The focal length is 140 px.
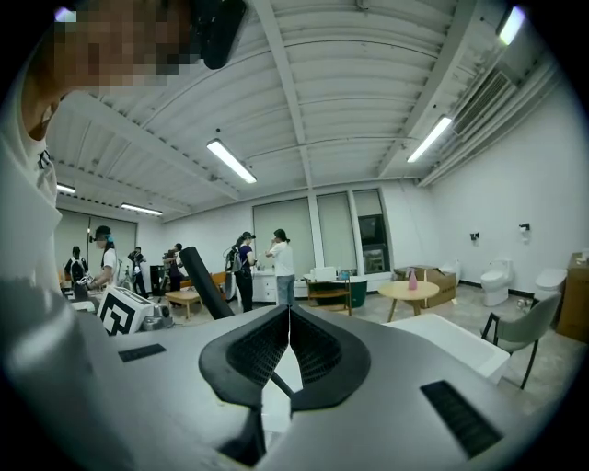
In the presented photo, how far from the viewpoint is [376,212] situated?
294.2 centimetres

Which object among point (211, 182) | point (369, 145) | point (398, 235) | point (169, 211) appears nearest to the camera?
point (369, 145)

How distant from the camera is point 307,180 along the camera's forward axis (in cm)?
272.6

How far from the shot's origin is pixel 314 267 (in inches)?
120.70

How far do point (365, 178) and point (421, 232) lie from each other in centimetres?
178.2

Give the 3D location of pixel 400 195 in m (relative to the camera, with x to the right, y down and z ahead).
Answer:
(2.540, -0.952, 2.704)

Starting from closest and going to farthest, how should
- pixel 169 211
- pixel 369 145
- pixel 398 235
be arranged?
pixel 369 145 < pixel 398 235 < pixel 169 211

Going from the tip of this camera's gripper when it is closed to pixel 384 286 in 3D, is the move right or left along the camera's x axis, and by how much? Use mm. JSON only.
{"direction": "right", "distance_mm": 940}

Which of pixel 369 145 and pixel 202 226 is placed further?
pixel 202 226

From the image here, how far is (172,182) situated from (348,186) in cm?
388.2

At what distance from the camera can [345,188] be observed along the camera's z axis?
3.023m

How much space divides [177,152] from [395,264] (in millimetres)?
4480

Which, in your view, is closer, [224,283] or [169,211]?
[224,283]

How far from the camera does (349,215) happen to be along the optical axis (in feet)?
10.032

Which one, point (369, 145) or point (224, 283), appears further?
point (224, 283)

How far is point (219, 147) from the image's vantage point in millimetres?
1396

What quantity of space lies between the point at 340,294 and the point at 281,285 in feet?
3.004

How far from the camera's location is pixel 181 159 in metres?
1.621

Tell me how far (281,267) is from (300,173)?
1.920 m

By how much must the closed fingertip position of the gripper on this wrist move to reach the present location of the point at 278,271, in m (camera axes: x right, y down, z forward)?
(-0.210, 0.506, 2.012)

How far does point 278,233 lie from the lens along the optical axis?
2.164 metres

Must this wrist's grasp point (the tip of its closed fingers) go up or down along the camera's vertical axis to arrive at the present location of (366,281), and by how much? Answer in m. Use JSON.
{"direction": "down", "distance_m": 0.746}

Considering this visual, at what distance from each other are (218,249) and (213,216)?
96.2 centimetres

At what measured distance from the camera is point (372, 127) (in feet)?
4.996

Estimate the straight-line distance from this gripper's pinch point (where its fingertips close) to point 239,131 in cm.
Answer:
209.5

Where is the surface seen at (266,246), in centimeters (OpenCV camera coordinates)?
(-62.8, 26.7, 332.2)

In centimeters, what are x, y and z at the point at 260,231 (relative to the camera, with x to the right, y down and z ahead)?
(-77.8, -11.5, 338.4)
